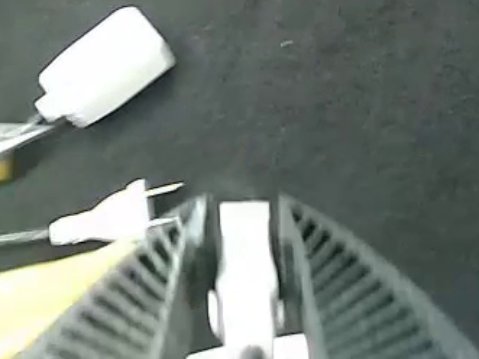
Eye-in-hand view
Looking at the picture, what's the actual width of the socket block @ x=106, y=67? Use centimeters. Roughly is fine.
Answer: about 4 centimeters
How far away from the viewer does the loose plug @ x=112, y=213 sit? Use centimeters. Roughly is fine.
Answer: about 27 centimeters
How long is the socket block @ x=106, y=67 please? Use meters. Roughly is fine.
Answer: about 0.06 meters
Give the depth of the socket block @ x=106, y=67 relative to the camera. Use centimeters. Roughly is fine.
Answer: about 29 centimeters
